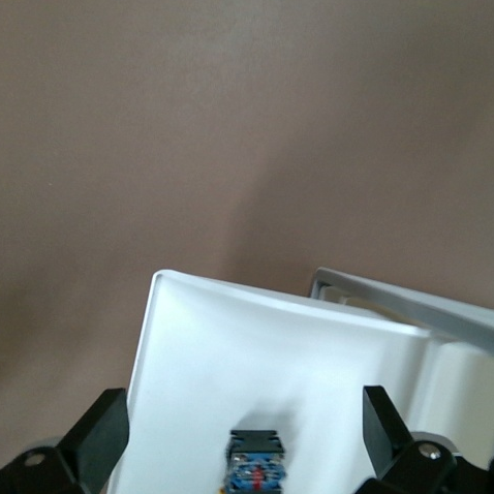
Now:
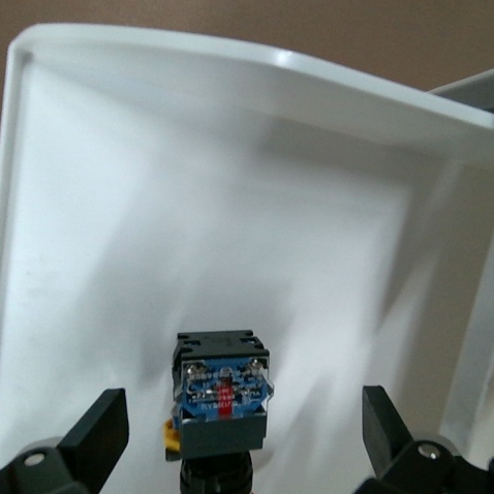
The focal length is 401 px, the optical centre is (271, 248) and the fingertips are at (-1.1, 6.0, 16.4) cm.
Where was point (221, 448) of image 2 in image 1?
out of view
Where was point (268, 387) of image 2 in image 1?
[283, 472]
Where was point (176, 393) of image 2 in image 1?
[228, 472]
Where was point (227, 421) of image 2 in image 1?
[258, 492]
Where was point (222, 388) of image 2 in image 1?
[256, 471]
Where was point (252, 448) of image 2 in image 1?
out of view
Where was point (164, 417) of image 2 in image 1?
[218, 484]
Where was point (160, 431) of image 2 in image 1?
out of view
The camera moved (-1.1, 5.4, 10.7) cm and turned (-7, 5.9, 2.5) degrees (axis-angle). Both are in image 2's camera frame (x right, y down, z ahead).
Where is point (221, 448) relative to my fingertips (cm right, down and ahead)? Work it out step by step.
In image 1: out of view, so can't triangulate
Depth by eye ≈ 14.7 cm
Right of the camera = (x - centre x) * depth / focal length = (221 - 271) * 14.7 / 401 = -1.8 cm
Down from the camera = (y - centre y) * depth / focal length = (448 - 248) * 14.7 / 401 = 7.3 cm
From the fingertips = (right, down, depth) - fingertips = (-1.8, 7.3, 14.7) - (-1.1, 6.0, 16.4) = (-0.7, 1.3, -1.7) cm
Is that point where the fingertips would close? maybe
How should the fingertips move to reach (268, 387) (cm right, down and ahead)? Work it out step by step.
In image 1: (283, 472)
Lens distortion: small, but the parallax is too slight for a reliable depth
Depth by eye ≈ 15.1 cm
Right of the camera = (x - centre x) * depth / focal length = (268 - 271) * 15.1 / 401 = -0.1 cm
Down from the camera = (y - centre y) * depth / focal length = (387 - 248) * 15.1 / 401 = 5.2 cm
From the fingertips = (right, down, depth) - fingertips = (-0.1, 5.2, 15.1) - (-1.1, 6.0, 16.4) = (1.0, -0.8, -1.3) cm
Is that point where the fingertips would close? yes
